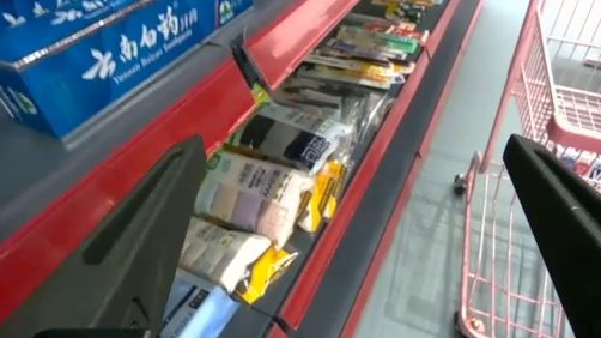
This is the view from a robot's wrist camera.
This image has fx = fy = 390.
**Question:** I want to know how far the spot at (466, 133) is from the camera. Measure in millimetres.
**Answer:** 1559 millimetres

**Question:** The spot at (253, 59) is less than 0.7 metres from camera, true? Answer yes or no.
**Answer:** yes

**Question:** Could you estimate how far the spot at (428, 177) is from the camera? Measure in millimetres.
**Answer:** 1403 millimetres

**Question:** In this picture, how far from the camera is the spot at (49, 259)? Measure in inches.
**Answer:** 7.4 inches

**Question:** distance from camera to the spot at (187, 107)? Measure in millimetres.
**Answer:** 242 millimetres

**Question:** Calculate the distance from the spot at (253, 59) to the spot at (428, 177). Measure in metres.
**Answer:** 1.230 metres

